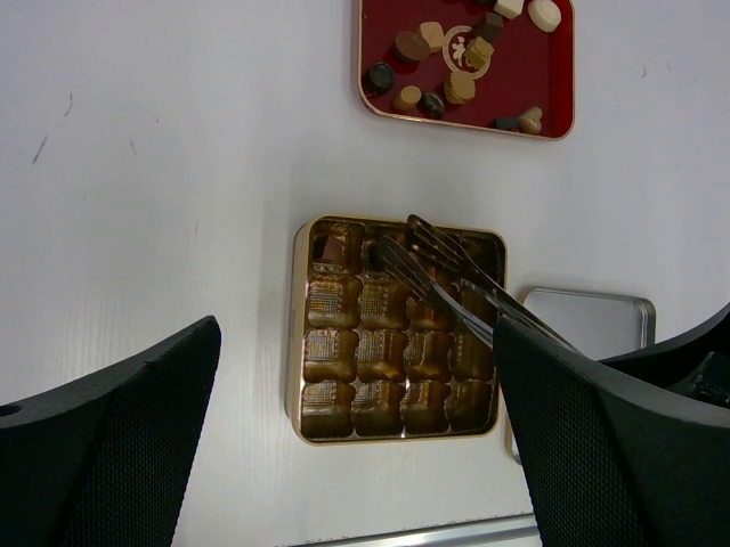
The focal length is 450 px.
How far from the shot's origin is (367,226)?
1.198 feet

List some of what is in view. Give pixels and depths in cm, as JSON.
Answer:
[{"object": "red tray", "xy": [550, 68], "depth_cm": 47.9}, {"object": "chocolate", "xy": [456, 86], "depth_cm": 42.3}, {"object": "gold box", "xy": [299, 343], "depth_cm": 34.9}]

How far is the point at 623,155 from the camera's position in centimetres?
51.1

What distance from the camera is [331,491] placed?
400mm

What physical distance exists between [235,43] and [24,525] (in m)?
0.399

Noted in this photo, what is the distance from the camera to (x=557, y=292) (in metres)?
0.474

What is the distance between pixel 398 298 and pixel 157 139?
24.1 cm

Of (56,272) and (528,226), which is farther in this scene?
(528,226)

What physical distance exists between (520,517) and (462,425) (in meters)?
0.159

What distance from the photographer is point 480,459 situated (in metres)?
0.447

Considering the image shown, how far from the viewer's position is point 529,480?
0.398ft

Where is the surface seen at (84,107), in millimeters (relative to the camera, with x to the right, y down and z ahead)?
(-219, -131, 345)

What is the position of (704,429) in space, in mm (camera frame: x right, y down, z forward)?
(46, 21, 61)

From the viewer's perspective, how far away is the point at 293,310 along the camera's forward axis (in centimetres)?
37.5

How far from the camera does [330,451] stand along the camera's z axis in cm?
40.1

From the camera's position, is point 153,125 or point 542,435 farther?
point 153,125

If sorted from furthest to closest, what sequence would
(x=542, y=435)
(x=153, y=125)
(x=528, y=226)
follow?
(x=528, y=226) > (x=153, y=125) > (x=542, y=435)

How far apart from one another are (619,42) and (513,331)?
1.765ft
